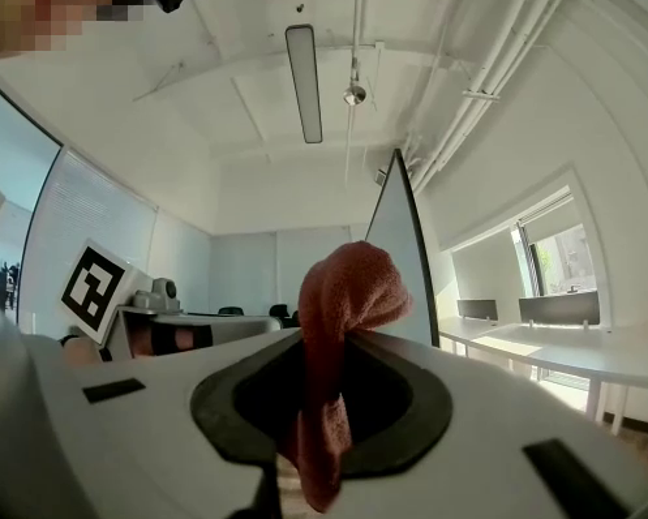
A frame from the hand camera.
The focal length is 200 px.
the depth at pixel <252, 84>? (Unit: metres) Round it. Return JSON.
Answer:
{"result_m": 1.77}
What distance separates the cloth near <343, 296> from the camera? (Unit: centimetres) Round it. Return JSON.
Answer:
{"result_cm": 10}
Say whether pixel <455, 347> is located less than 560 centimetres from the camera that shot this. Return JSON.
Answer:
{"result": true}
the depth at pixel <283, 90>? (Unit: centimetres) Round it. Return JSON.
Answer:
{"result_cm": 193}
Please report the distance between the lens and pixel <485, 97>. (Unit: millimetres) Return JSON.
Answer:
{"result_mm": 1080}
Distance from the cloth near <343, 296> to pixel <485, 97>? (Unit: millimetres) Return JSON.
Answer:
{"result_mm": 2244}
